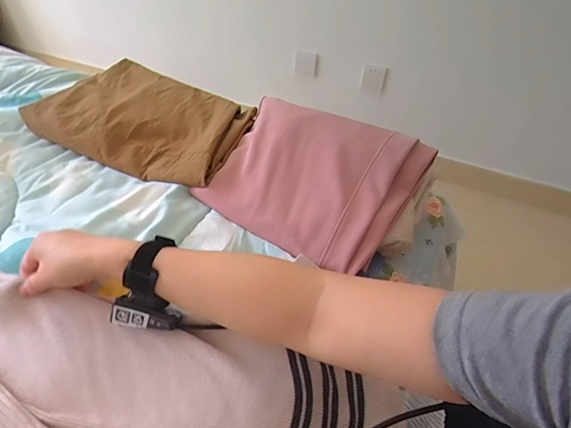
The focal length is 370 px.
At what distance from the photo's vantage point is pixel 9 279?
0.421 metres

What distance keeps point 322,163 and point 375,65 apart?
2.834ft

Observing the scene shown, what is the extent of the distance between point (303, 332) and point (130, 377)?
19.4cm

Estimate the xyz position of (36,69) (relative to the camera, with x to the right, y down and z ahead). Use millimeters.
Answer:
(-526, -305, 771)

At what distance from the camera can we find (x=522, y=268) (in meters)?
1.345

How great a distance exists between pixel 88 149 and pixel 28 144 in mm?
138

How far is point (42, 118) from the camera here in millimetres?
643

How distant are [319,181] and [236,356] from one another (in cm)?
27.1

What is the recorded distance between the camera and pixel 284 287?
13.15 inches

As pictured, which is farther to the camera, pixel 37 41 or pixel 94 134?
pixel 37 41

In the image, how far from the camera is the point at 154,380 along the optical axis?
0.375 m

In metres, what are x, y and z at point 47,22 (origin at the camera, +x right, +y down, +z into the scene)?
(-1.226, -0.985, 1.883)

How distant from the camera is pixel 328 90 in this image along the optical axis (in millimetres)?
1535

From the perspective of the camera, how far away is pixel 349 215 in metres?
0.496

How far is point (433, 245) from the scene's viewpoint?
23.52 inches

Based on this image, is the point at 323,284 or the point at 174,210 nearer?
the point at 323,284

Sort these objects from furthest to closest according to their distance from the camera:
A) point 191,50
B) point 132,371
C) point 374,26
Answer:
point 191,50
point 374,26
point 132,371

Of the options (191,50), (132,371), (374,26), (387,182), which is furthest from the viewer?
(191,50)

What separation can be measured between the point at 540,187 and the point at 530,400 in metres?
1.245

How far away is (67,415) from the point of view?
1.142ft

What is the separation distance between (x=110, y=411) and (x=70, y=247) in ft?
0.561

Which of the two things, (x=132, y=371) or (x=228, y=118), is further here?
(x=228, y=118)

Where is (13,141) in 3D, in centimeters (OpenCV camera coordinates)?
(-49.4, -13.2, 66.3)
